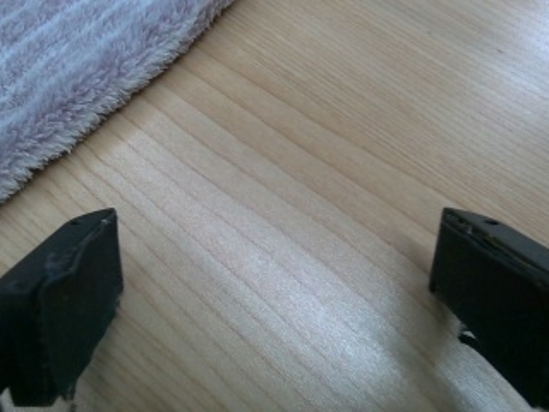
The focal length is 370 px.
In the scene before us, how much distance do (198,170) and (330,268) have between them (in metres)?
0.05

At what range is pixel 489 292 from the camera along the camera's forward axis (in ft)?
0.24

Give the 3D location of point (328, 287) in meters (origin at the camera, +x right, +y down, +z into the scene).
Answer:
(0.014, 0.022, 0.103)

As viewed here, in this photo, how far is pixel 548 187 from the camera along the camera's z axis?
122 millimetres

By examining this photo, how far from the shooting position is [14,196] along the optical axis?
10.8cm

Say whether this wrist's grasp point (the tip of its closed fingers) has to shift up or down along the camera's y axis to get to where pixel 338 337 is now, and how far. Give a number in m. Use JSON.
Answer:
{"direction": "down", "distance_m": 0.027}

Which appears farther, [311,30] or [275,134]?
[311,30]

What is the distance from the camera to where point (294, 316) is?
0.10m

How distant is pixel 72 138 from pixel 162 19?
50mm

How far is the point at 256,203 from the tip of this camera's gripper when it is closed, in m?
0.009

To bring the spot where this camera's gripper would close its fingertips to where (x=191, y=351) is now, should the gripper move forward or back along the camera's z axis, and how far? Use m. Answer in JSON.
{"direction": "back", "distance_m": 0.019}

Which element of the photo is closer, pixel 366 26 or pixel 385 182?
pixel 385 182

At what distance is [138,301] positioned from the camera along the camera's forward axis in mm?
98

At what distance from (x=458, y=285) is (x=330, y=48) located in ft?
0.33

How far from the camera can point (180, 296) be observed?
9.9 cm

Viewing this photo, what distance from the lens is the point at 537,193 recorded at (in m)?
0.12

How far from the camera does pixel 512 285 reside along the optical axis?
0.07 m

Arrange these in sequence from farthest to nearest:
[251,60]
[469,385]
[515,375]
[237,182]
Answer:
[251,60]
[237,182]
[469,385]
[515,375]

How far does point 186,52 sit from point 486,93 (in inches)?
4.30

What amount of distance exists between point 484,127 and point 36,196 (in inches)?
5.78

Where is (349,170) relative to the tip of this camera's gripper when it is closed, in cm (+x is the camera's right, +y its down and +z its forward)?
(2.4, -1.8, 0.7)

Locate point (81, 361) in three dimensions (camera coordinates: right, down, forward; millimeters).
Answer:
(-36, 29, 67)

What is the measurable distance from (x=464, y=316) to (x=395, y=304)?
23mm

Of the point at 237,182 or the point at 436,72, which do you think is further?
the point at 436,72

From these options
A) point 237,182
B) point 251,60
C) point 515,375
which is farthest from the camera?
point 251,60

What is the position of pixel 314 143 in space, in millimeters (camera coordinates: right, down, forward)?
(13, -21, 124)

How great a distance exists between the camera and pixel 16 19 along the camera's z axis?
122 millimetres
